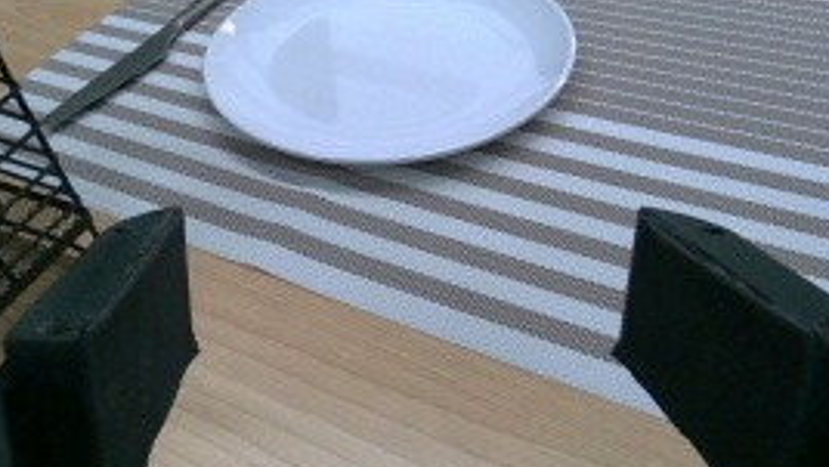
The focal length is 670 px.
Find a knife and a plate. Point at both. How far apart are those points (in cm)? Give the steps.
Knife: pixel (143, 60), depth ~ 40.6 cm
Plate: pixel (391, 57), depth ~ 37.9 cm
Difference across the image ~ 14.8 cm
Depth difference = 40.6 - 37.9 = 2.7 cm
Distance = sqrt(difference across the image**2 + depth difference**2) = sqrt(14.8**2 + 2.7**2) = 15.0 cm
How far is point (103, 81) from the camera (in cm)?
39.2
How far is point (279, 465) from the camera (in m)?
0.23
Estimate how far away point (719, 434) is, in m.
0.08
